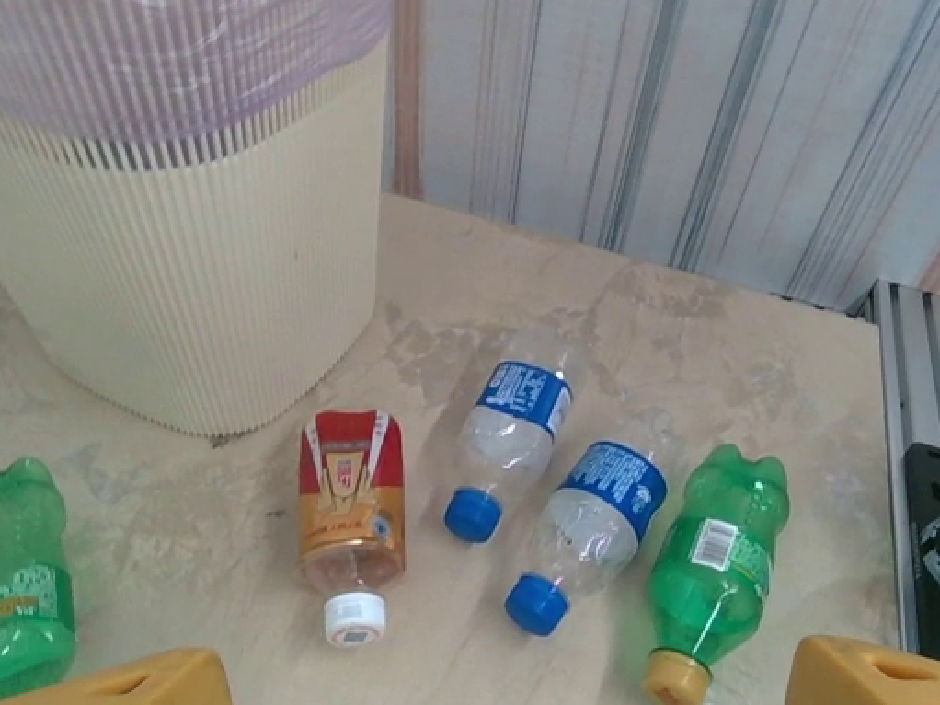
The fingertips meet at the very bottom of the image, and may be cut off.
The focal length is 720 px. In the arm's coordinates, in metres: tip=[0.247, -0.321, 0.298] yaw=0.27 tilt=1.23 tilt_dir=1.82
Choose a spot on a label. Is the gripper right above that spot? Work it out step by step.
Label: pixel (611, 472)
Spot straight below the gripper: below the image
Offset right in the image ≈ 0.080 m
Offset up in the image ≈ 0.221 m
Image right, in the arm's axes = (cos(yaw), sin(yaw)) = (cos(0.27), sin(0.27)) = (0.964, 0.267)
Image up, in the arm's axes = (-sin(yaw), cos(yaw)) = (-0.267, 0.964)
Move = offset right * image right + offset up * image up = 0.080 * (0.964, 0.267) + 0.221 * (-0.267, 0.964) = (0.018, 0.234) m
New position = tip + move = (0.247, -0.321) + (0.018, 0.234) = (0.265, -0.087) m
Distance to move = sqrt(0.018^2 + 0.234^2) = 0.235 m
Lined up (within 0.02 m)? 0.235 >= 0.02, so no
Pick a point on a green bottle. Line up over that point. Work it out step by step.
Green bottle: pixel (714, 564)
Spot straight below the gripper: below the image
Offset right in the image ≈ 0.128 m
Offset up in the image ≈ 0.162 m
Image right, in the arm's axes = (cos(yaw), sin(yaw)) = (cos(0.27), sin(0.27)) = (0.964, 0.267)
Image up, in the arm's axes = (-sin(yaw), cos(yaw)) = (-0.267, 0.964)
Move = offset right * image right + offset up * image up = 0.128 * (0.964, 0.267) + 0.162 * (-0.267, 0.964) = (0.080, 0.190) m
New position = tip + move = (0.247, -0.321) + (0.080, 0.190) = (0.327, -0.131) m
Distance to move = sqrt(0.080^2 + 0.190^2) = 0.206 m
Already lined up (within 0.02 m)? 0.206 >= 0.02, so no
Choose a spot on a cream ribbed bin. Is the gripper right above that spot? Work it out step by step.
Cream ribbed bin: pixel (192, 273)
Spot straight below the gripper: below the image
Offset right in the image ≈ -0.151 m
Offset up in the image ≈ 0.266 m
Image right, in the arm's axes = (cos(yaw), sin(yaw)) = (cos(0.27), sin(0.27)) = (0.964, 0.267)
Image up, in the arm's axes = (-sin(yaw), cos(yaw)) = (-0.267, 0.964)
Move = offset right * image right + offset up * image up = -0.151 * (0.964, 0.267) + 0.266 * (-0.267, 0.964) = (-0.217, 0.216) m
New position = tip + move = (0.247, -0.321) + (-0.217, 0.216) = (0.030, -0.105) m
Distance to move = sqrt((-0.217)^2 + 0.216^2) = 0.306 m
Lined up (within 0.02 m)? 0.306 >= 0.02, so no
